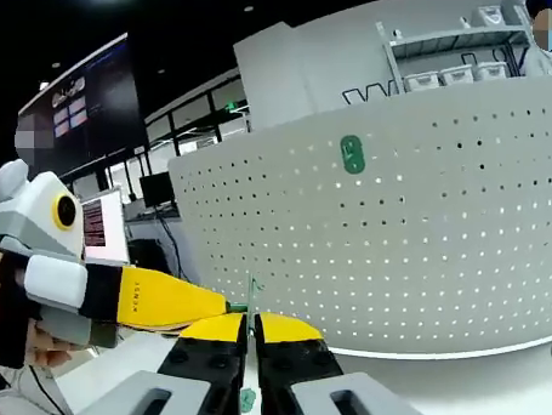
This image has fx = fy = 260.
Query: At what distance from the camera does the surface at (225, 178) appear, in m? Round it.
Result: Around 0.40 metres.
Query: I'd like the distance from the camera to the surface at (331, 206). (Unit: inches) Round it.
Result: About 13 inches from the camera.
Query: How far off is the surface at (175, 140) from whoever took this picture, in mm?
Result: It's roughly 4332 millimetres from the lens.
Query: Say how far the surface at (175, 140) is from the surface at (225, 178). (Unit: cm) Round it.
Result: About 447 centimetres apart.
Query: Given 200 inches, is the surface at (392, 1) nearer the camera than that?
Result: yes
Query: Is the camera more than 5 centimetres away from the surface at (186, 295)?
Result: yes
